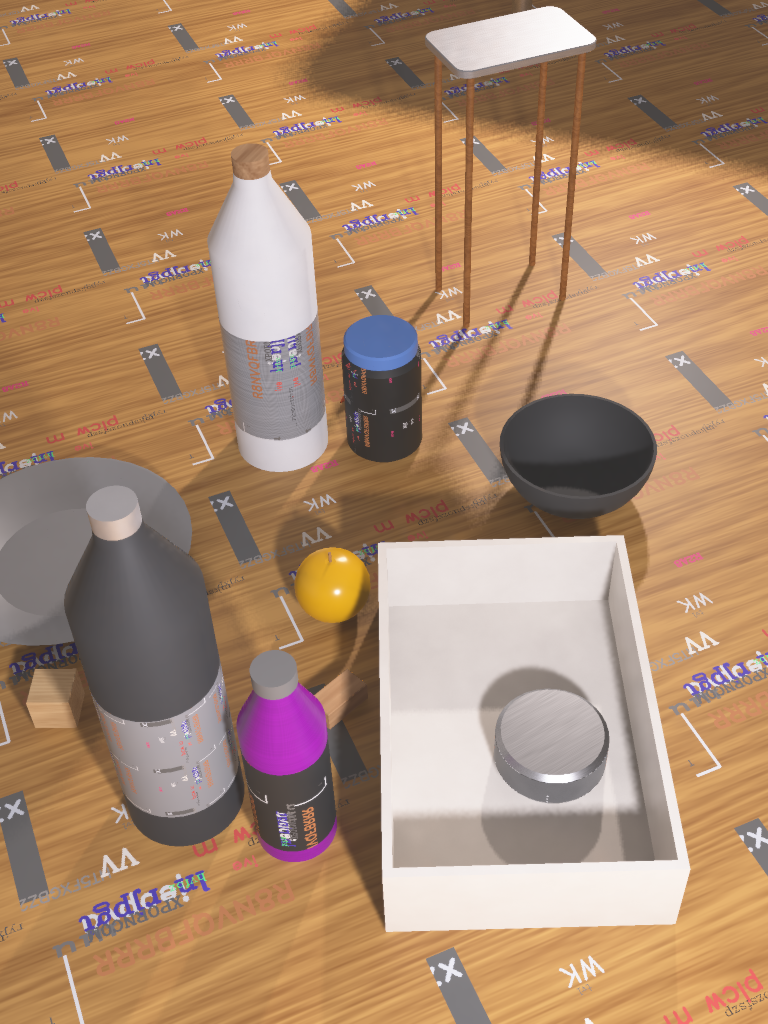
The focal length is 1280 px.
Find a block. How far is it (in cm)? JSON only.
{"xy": [342, 697], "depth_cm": 100.6}
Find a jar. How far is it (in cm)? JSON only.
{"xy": [382, 388], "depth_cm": 115.1}
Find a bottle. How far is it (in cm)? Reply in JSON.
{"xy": [286, 761], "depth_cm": 83.7}
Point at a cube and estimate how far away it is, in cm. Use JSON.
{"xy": [55, 698], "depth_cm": 99.6}
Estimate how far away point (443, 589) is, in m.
1.078
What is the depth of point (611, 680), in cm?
103.0
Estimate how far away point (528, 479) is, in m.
1.188
